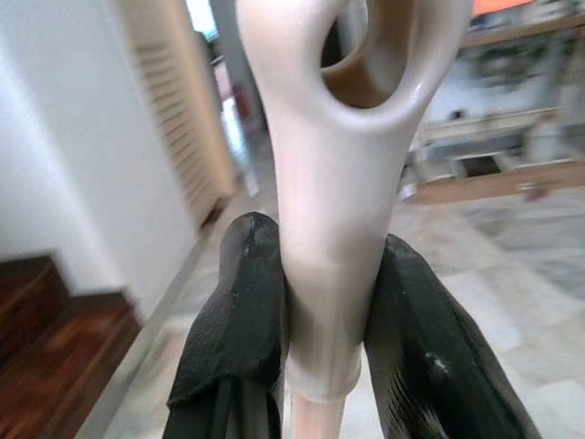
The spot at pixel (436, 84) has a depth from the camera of 2.4 inches.
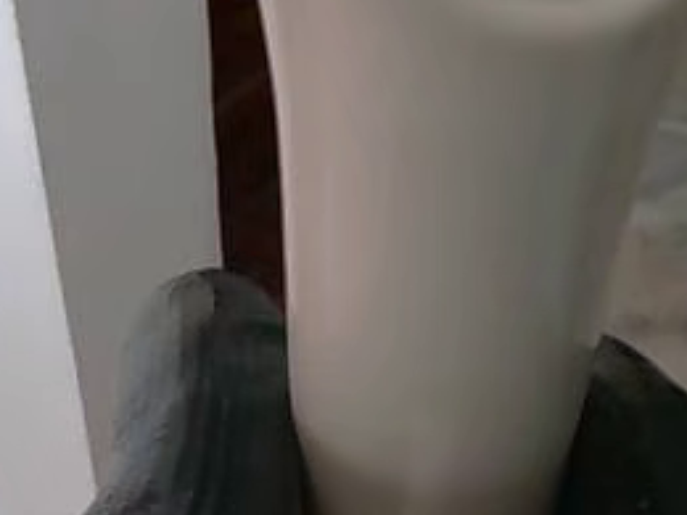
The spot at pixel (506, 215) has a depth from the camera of 2.4 inches.
